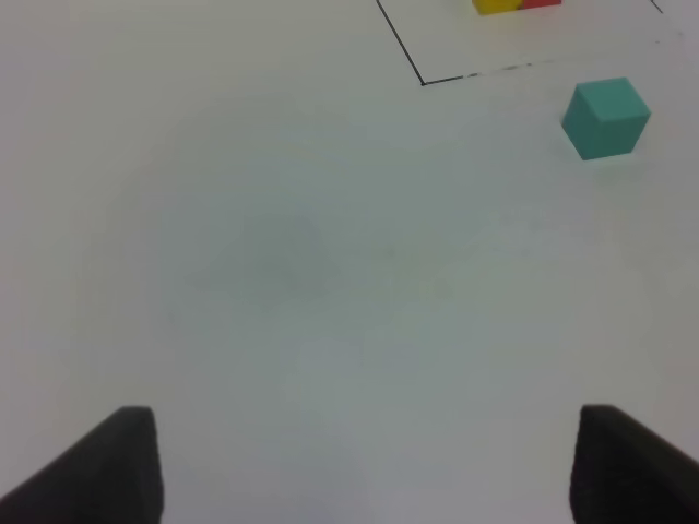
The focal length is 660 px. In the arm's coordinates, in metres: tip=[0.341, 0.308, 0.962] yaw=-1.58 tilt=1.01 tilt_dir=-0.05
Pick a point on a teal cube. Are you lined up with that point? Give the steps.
Teal cube: pixel (605, 119)
Going straight down, the gripper lands: below the image
Gap right in the image ≈ 0.183 m
Gap up in the image ≈ 0.298 m
Image right, in the arm's axes = (cos(yaw), sin(yaw)) = (cos(-1.58), sin(-1.58)) = (-0.009, -1.000)
Image up, in the arm's axes = (-sin(yaw), cos(yaw)) = (1.000, -0.009)
Move = gap right × image right + gap up × image up = 0.183 × (-0.009, -1.000) + 0.298 × (1.000, -0.009) = (0.296, -0.186) m
Goal = tip + move = (0.341, 0.308) + (0.296, -0.186) = (0.637, 0.122) m
Distance to move = √(0.296² + (-0.186)²) = 0.350 m
Lined up (within 0.02 m)? 0.350 ≥ 0.02, so no
